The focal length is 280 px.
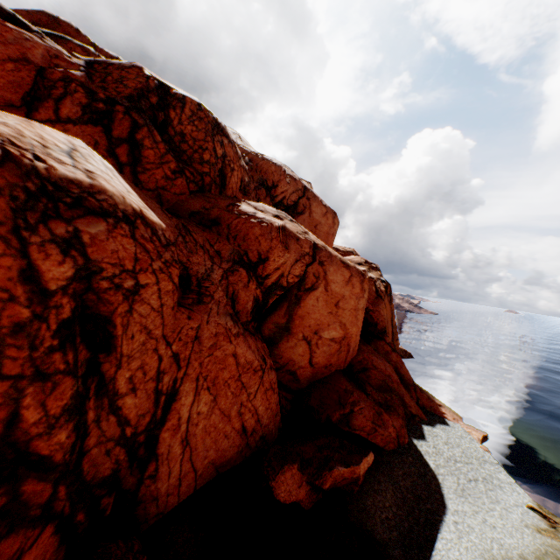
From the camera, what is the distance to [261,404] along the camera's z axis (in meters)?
14.6

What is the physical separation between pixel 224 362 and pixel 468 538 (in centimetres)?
1431

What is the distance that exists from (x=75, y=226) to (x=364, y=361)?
73.9 ft

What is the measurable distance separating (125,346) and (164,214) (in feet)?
18.3

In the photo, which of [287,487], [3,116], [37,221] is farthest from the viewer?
[287,487]

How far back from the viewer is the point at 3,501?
5.73 m

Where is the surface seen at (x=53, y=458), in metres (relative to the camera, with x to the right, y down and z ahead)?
(-5.03, 3.96, 6.23)

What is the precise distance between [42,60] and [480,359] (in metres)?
74.5

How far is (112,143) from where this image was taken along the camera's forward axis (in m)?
14.4

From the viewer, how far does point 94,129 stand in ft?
45.5

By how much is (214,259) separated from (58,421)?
987 centimetres

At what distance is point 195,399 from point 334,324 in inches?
522

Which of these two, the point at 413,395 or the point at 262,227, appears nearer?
the point at 262,227

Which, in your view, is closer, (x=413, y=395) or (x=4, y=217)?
(x=4, y=217)

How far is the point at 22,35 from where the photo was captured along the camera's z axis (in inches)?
501

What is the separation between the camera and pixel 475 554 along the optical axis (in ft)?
41.3

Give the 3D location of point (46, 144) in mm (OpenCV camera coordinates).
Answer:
(-6298, -3651, 7562)

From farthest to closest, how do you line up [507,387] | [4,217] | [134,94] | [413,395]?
1. [507,387]
2. [413,395]
3. [134,94]
4. [4,217]

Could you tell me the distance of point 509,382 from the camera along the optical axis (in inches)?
1738

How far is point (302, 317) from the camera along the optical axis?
813 inches

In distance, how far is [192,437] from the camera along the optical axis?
11.4 meters

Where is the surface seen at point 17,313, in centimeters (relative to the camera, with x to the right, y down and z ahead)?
(-522, 67, 556)

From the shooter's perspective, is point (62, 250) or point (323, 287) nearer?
point (62, 250)
